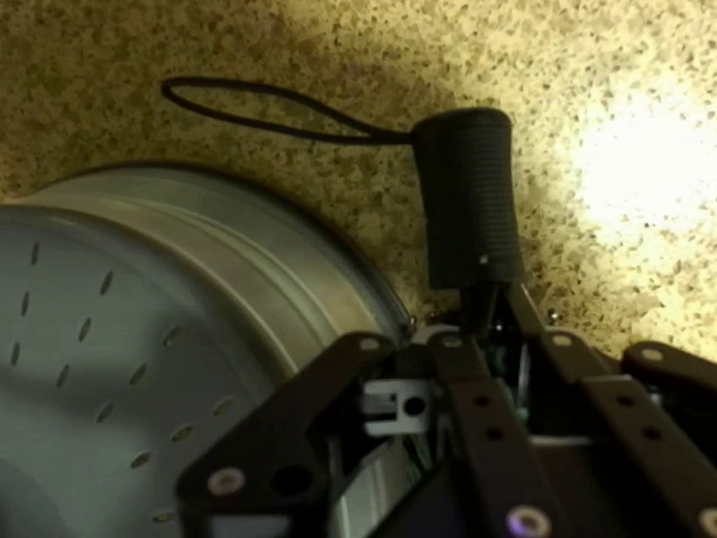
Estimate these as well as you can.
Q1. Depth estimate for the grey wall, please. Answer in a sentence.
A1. I'd need a view that shows the grey wall, and this one doesn't.

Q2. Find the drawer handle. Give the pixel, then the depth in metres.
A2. The camera can't see the drawer handle from here.

Q3. How far back from the lens is the black ribbed handle? Answer in a sentence.
A3. I'd say 0.169 m.

